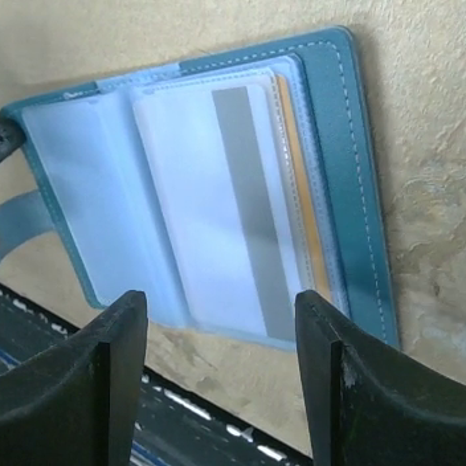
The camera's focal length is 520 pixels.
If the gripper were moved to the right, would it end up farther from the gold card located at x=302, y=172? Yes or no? No
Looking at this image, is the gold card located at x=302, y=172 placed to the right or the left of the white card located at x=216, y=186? Right
